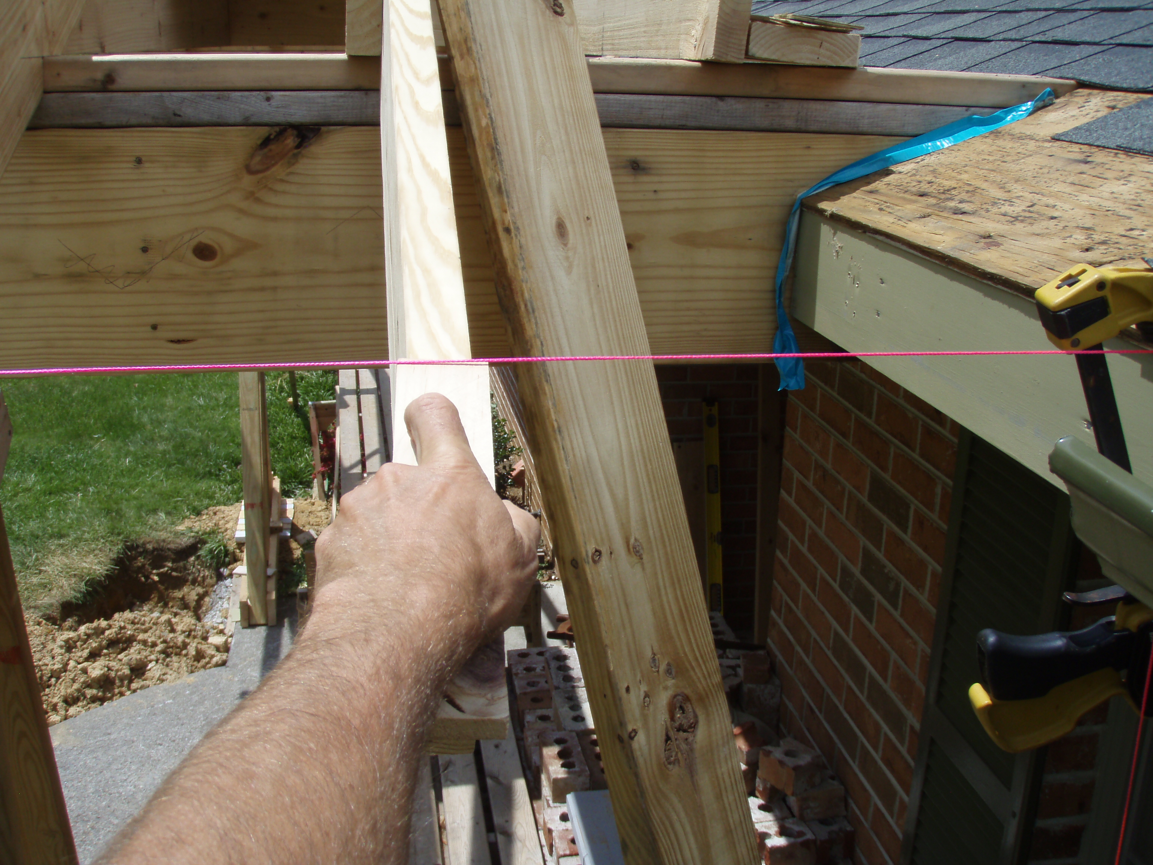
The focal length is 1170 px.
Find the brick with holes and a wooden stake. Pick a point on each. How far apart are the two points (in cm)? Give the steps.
Brick with holes: at (562, 766), depth ≈ 249.9 cm
Wooden stake: at (256, 490), depth ≈ 384.9 cm
Difference in the image plane ≈ 114.4 cm
Depth difference = 384.9 − 249.9 = 135.0 cm
Straight-line distance = √(difference in the image plane² + depth difference²) = √(114.4² + 135.0²) = 177.0 cm
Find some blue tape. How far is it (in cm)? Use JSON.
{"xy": [860, 171], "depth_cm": 151.5}
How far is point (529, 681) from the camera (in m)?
2.882
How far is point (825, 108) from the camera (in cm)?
149.9
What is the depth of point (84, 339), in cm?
144.6
